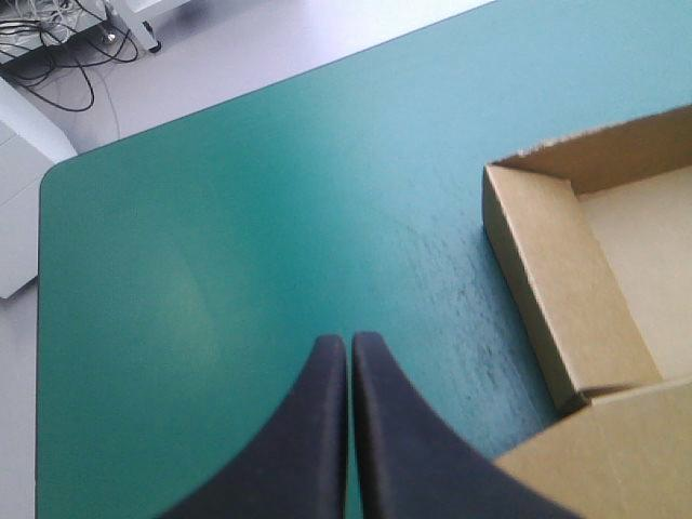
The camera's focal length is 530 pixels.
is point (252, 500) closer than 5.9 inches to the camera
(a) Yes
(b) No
a
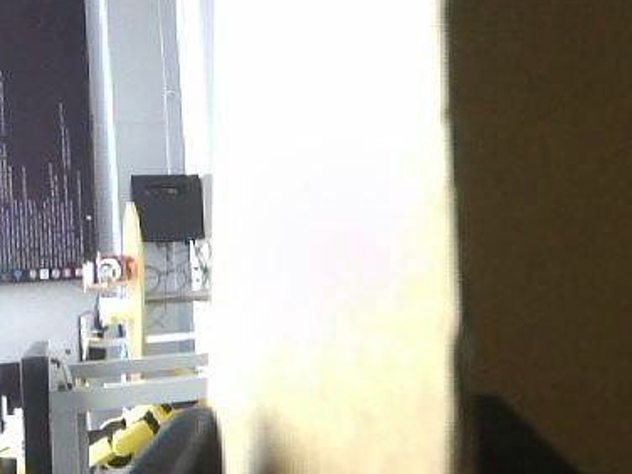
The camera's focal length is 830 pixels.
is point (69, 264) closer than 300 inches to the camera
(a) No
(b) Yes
b
